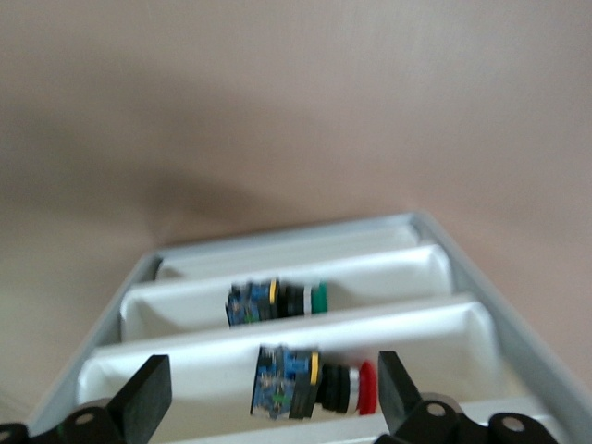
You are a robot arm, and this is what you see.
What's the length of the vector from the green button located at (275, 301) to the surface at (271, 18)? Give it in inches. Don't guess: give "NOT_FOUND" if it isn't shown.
About 8.8 inches.
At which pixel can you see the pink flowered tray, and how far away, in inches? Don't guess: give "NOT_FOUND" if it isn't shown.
NOT_FOUND
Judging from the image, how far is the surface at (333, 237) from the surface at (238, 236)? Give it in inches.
Roughly 3.9 inches in a straight line.
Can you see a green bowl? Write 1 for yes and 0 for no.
0
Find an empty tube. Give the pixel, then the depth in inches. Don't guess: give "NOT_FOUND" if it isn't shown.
NOT_FOUND
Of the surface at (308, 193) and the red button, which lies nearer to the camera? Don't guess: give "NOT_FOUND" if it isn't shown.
The red button is nearer.
